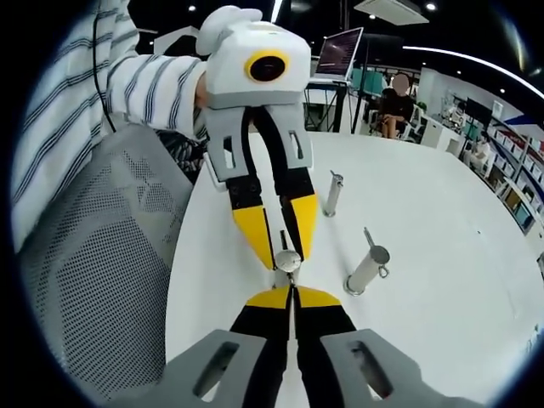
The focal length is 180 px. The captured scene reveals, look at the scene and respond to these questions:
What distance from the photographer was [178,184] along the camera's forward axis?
0.28 meters

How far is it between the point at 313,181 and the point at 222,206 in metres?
0.16

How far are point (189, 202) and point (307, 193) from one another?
216mm

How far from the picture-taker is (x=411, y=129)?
2514 mm

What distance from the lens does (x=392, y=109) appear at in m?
1.64

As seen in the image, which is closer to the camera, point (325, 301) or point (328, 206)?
point (325, 301)

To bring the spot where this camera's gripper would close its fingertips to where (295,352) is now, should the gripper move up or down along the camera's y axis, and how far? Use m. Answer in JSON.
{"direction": "down", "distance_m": 0.066}

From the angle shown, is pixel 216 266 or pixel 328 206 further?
pixel 328 206

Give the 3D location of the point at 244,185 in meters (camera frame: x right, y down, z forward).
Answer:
(-0.026, -0.015, 0.118)

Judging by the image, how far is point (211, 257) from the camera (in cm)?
19.5

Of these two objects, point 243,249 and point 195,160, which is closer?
point 243,249

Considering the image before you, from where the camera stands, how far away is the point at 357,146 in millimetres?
472

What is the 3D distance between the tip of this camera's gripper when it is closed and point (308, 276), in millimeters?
64

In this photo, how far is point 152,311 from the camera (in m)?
0.15

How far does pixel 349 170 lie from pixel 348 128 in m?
1.87

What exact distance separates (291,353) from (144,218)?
24.7 cm

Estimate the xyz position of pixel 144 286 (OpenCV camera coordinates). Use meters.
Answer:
(-0.174, 0.099, 0.160)

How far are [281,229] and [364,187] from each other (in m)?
0.19

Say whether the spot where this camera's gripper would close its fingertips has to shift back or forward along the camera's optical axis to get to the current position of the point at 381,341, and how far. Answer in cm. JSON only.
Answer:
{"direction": "back", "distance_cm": 8.0}

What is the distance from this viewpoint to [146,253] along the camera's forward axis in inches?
7.28

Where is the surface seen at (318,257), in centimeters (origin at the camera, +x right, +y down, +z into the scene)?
(4.1, 5.8, 20.2)

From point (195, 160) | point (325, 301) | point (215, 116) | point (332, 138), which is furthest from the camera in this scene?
point (195, 160)

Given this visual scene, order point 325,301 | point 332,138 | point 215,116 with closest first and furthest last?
point 325,301, point 215,116, point 332,138

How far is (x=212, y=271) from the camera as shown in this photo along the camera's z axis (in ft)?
0.59

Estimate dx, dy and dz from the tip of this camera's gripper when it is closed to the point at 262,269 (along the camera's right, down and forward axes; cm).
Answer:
(-2.7, 0.5, 6.4)

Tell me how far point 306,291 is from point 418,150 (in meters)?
0.75

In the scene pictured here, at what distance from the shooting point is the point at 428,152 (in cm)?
55.9
